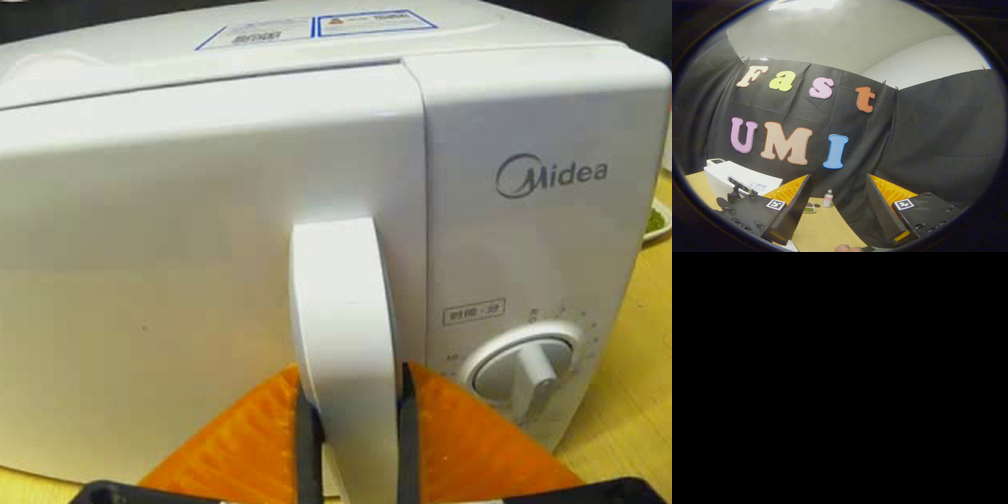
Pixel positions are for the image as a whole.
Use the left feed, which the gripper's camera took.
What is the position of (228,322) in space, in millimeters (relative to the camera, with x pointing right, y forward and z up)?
(-31, 144, -24)

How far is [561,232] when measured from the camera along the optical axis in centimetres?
13.2

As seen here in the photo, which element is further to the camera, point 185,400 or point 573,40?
point 185,400

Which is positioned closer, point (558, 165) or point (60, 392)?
point (558, 165)

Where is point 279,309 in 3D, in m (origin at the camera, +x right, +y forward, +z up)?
(-0.016, 0.141, -0.019)

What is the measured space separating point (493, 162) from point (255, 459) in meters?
0.096

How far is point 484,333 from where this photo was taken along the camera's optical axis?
6.01 inches

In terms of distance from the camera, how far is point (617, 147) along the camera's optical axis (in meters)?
0.116

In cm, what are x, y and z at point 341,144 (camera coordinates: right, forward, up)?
(0.1, 11.1, 2.7)

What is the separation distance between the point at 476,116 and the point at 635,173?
0.182ft

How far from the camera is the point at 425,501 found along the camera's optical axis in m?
0.091

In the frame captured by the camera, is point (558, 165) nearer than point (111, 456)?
Yes

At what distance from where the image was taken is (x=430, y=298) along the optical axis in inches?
5.55

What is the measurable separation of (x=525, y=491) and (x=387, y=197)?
8.4cm

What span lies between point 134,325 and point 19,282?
0.127 ft

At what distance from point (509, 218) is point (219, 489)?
10.2cm

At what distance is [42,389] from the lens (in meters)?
0.169

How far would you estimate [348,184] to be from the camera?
0.117 meters

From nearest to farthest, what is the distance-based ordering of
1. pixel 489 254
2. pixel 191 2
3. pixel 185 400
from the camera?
1. pixel 489 254
2. pixel 185 400
3. pixel 191 2

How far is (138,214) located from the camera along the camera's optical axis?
0.393ft

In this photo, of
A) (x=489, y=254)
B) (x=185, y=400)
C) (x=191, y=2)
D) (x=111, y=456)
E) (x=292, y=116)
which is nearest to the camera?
(x=292, y=116)

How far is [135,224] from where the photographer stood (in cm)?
12.2

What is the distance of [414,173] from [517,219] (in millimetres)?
34
